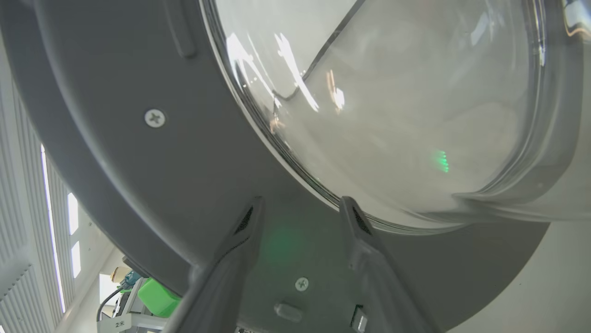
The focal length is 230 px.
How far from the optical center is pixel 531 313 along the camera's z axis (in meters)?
0.34

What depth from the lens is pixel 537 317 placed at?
1.104 ft
